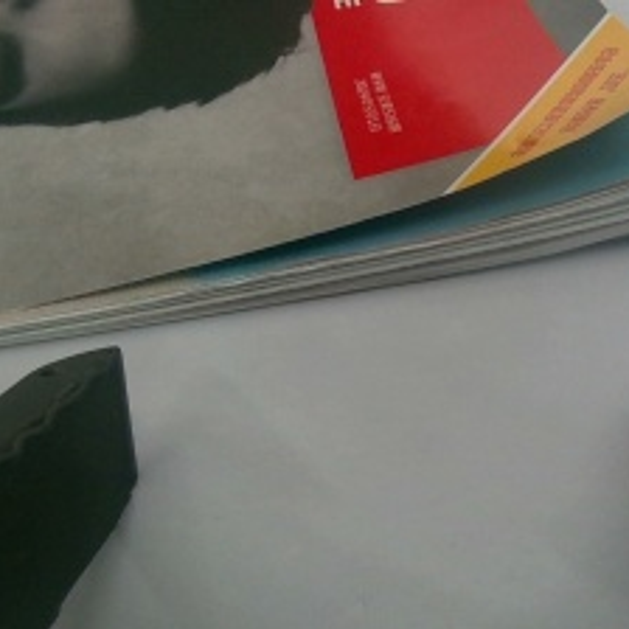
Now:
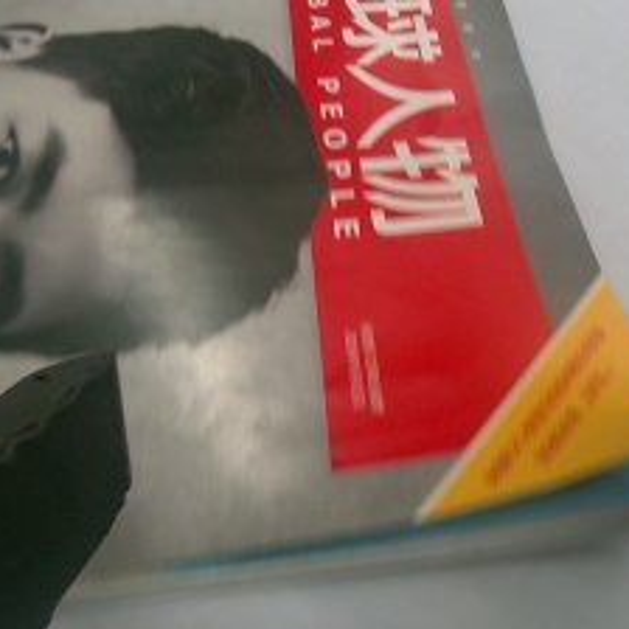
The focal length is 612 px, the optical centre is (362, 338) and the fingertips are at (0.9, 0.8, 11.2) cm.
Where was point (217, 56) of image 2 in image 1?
out of view
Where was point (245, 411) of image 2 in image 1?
[260, 148]
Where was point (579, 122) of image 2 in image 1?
out of view
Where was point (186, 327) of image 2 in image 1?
[194, 90]
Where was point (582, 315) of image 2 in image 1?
[592, 41]
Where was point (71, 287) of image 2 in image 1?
[72, 67]
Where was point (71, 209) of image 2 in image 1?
[66, 3]
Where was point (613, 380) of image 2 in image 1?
out of view
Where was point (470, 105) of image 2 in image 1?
out of view
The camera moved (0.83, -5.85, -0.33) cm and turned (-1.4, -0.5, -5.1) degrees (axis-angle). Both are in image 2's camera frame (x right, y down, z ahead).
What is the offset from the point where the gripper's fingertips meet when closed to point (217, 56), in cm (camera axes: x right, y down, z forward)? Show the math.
In image 1: out of view, so can't triangulate
Depth by eye ~ 17.2 cm
Right of the camera = (x - centre x) * depth / focal length = (217 - 362) * 17.2 / 612 = -4.1 cm
Down from the camera = (y - centre y) * depth / focal length = (56 - 338) * 17.2 / 612 = -7.9 cm
From the fingertips = (right, down, depth) - fingertips = (-4.1, -7.9, 17.2) - (0.9, 0.8, 11.2) = (-5.0, -8.7, 6.0) cm
Between the fingers? no
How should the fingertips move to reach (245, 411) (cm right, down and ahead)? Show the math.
In image 1: (260, 148)
Lens distortion: small
With the camera's turn undone = (260, 148) rotated by (1.4, 0.5, 5.1) degrees = (283, 124)
Disparity in y = 124 - 411 = -287 px
Pixels from centre = 124 - 338 = -214 px
Depth = (focal length * move down - pixels from centre * move ahead) / disparity = (612 * (-5.85) - (-214) * (-0.33)) / (-287) = (-3580.2 - 70.62) / (-287) = -3650.82 / (-287) = 12.7 cm
Right of the camera = (x - centre x) * depth / focal length = (245 - 362) * 12.7 / 612 = -2.4 cm
Down from the camera = (y - centre y) * depth / focal length = (411 - 338) * 12.7 / 612 = 1.5 cm
From the fingertips = (right, down, depth) - fingertips = (-2.4, 1.5, 12.7) - (0.9, 0.8, 11.2) = (-3.3, 0.7, 1.5) cm
Between the fingers? maybe
